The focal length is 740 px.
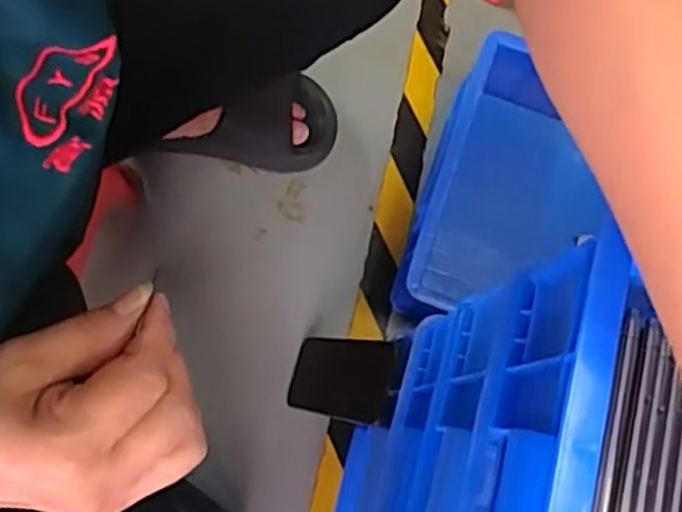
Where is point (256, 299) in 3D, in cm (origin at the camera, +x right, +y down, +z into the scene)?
(-9.2, 4.7, 80.2)

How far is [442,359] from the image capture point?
53.9 centimetres

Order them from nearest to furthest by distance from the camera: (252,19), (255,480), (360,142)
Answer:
(252,19) < (255,480) < (360,142)

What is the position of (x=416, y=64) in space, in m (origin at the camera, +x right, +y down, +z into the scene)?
(0.088, -0.225, 0.884)

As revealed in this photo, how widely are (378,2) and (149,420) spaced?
0.342 metres

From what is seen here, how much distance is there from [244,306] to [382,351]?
7.34 inches

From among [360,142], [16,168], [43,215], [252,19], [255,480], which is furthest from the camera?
[360,142]

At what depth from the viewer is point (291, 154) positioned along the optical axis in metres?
0.799

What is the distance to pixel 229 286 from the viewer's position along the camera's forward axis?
80.1 centimetres

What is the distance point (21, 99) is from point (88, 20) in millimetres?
36

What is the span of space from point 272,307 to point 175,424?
495mm

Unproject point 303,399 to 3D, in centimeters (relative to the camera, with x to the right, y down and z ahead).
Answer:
(-3.9, 14.5, 75.2)

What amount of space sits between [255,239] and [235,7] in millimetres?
366

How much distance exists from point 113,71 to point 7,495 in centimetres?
17.0

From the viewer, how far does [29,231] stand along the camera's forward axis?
0.963 feet

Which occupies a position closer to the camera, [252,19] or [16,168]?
[16,168]

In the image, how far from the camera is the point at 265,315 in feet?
2.626

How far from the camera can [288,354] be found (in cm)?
79.0

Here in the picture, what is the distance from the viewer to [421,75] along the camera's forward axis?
885mm

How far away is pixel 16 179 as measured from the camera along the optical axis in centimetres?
26.5

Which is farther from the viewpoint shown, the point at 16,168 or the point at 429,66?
the point at 429,66

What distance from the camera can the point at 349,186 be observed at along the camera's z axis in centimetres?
84.1

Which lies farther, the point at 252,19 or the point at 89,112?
the point at 252,19
